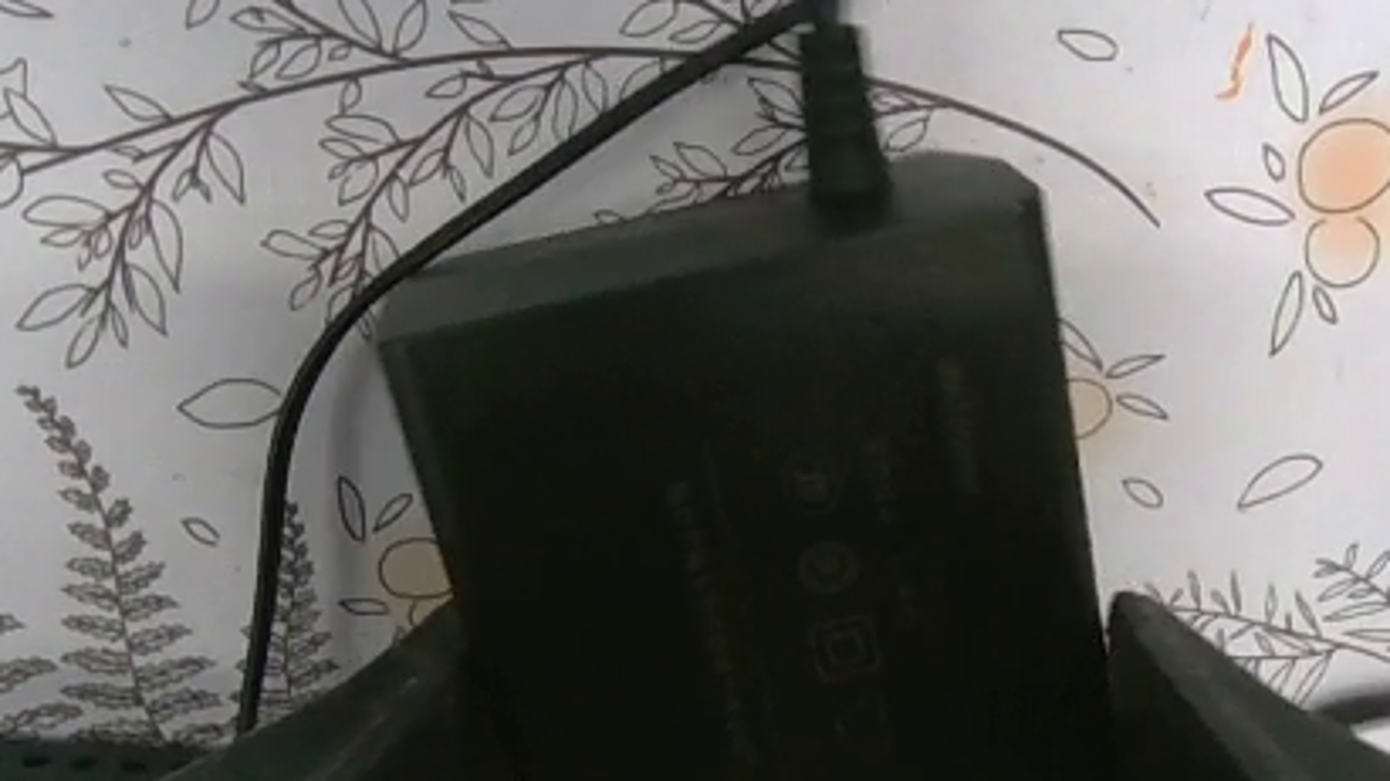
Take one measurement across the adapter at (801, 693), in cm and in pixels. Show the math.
True size ≈ 5.7 cm
Opposite edges: (514, 768), (1096, 617)
Size in pixels = √((1096 - 514)² + (768 - 617)²) = 601 px
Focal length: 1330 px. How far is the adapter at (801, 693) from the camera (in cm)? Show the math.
Distance = focal length × true size / size in pixels = 1330 × 5.7 / 601 = 12.6 cm
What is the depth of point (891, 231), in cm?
11.5
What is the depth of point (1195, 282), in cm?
15.6
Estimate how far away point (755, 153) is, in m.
0.142
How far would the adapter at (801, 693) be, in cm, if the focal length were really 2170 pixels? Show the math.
Distance = focal length × true size / size in pixels = 2170 × 5.7 / 601 = 20.6 cm
